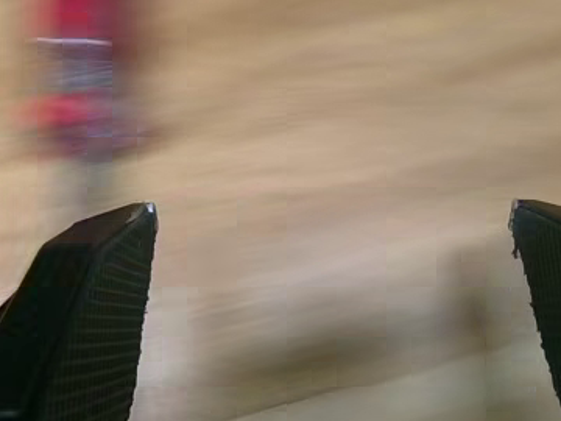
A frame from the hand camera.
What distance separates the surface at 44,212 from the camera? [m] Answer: Approx. 0.137 metres
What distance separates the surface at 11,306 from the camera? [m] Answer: Approx. 0.070 metres
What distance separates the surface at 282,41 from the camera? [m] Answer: Approx. 0.143 metres
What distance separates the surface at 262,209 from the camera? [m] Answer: Approx. 0.135 metres
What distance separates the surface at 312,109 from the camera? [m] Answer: Approx. 0.139 metres
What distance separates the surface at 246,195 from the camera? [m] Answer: Approx. 0.135 metres
